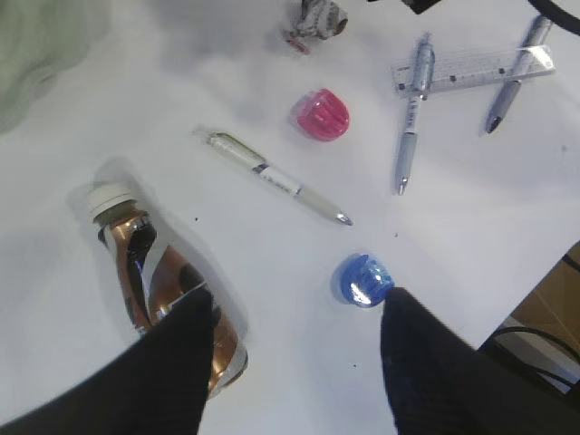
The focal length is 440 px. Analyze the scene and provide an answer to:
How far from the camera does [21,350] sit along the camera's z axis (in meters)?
0.329

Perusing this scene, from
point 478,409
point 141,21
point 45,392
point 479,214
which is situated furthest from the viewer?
point 479,214

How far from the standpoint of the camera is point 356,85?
1.281 feet

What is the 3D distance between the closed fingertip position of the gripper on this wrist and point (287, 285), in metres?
0.251

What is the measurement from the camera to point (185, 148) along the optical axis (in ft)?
1.181

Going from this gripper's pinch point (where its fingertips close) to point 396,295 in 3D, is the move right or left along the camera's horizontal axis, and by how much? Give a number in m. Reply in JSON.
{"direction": "right", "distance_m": 0.025}

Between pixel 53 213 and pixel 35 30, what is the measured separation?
0.457 ft

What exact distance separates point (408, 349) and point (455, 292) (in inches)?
12.81

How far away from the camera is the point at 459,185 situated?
1.323ft

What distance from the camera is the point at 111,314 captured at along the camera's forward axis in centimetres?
34.2

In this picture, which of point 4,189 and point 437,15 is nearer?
point 4,189

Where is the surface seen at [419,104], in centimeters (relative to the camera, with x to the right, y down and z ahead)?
(11.2, -8.6, 39.3)

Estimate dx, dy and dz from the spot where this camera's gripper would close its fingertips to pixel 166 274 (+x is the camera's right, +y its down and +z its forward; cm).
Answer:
(-8.7, 1.7, 18.4)

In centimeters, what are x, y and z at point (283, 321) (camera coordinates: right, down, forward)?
(-0.7, 9.7, 36.7)

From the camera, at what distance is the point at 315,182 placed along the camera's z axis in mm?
378

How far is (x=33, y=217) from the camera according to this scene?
1.104ft

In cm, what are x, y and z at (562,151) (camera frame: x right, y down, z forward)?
(25.6, -4.8, 42.5)

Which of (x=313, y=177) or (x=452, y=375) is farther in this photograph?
(x=313, y=177)

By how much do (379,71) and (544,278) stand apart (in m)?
0.245

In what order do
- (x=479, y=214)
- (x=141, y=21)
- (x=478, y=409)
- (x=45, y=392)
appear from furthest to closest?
(x=479, y=214), (x=141, y=21), (x=45, y=392), (x=478, y=409)

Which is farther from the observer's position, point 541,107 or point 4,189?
point 541,107

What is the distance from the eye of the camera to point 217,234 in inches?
14.20

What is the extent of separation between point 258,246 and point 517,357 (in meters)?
0.552

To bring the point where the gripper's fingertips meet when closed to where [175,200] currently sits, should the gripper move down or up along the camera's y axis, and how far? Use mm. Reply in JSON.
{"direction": "up", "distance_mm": 33}

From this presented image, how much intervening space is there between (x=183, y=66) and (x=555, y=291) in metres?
1.158

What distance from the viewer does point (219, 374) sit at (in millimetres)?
298

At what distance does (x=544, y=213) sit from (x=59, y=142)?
0.422 metres
